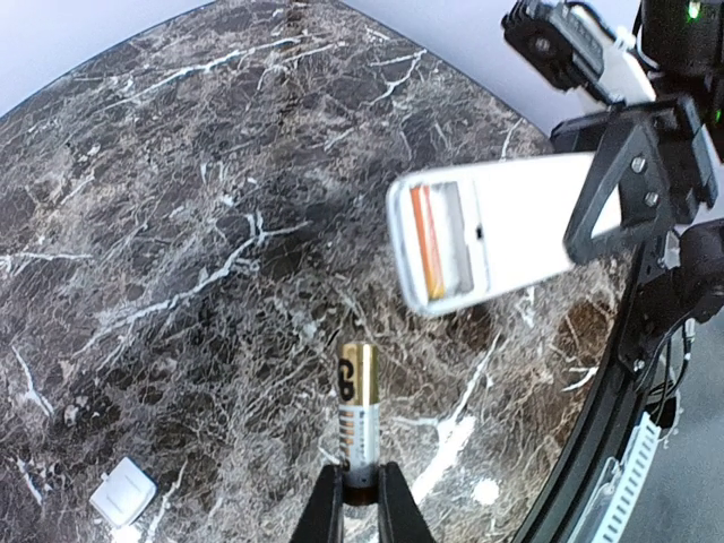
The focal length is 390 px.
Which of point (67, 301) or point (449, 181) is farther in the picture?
point (67, 301)

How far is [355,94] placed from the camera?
42.7 cm

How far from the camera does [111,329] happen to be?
0.261 metres

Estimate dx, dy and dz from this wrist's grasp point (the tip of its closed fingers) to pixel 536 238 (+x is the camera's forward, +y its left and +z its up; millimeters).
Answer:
(63, -77, 69)

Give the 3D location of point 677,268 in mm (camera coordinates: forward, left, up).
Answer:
(329, -362, 5)

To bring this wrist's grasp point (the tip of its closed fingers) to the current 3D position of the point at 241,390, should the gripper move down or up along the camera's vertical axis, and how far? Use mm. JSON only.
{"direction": "down", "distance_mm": 32}

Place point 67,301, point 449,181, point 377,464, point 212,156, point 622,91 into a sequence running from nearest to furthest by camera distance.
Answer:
1. point 377,464
2. point 449,181
3. point 622,91
4. point 67,301
5. point 212,156

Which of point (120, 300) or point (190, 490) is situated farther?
point (120, 300)

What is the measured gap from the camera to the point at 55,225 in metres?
0.283

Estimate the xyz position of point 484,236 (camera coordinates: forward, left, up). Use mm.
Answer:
(148, -52, 14)

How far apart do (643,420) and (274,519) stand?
385 millimetres

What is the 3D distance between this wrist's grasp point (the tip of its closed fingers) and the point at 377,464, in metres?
0.006

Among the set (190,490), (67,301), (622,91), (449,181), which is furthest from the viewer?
(67,301)

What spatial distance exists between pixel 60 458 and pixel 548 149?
62.9 centimetres

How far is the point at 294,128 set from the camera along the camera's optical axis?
0.383 metres

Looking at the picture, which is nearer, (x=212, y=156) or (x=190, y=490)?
(x=190, y=490)

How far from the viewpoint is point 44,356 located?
0.237 m

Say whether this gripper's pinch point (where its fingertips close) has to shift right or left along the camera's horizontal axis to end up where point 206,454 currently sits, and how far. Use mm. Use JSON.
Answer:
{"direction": "left", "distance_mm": 106}

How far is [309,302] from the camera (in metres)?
0.306

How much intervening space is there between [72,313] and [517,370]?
1.252ft

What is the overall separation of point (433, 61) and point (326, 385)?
46.6 centimetres

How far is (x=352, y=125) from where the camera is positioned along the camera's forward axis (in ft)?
1.315

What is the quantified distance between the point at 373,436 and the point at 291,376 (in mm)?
195

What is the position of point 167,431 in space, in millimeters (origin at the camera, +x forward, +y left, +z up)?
(241, 132, -113)

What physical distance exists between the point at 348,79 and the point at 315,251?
24.7 cm

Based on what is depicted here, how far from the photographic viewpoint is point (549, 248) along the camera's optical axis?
0.158 metres

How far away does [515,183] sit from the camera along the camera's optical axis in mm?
150
